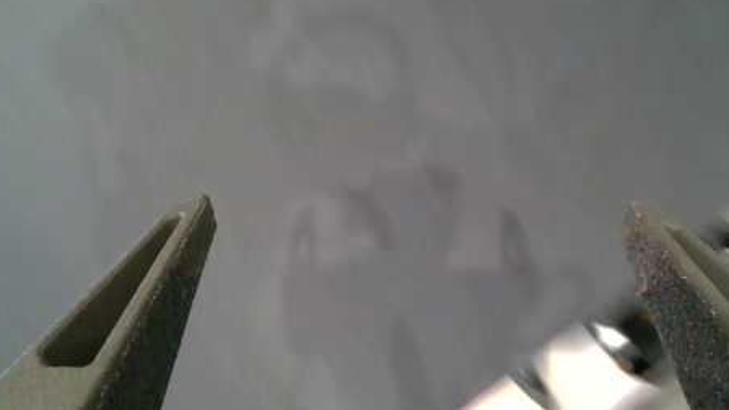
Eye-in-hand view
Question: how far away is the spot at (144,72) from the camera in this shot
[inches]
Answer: 10.8 inches.

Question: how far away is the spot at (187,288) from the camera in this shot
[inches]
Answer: 4.3 inches.

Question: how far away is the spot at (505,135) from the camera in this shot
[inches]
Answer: 10.9 inches.

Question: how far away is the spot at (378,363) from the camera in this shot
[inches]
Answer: 11.3 inches.

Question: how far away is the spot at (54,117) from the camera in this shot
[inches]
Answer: 10.9 inches.

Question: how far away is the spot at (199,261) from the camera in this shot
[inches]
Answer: 4.6 inches.

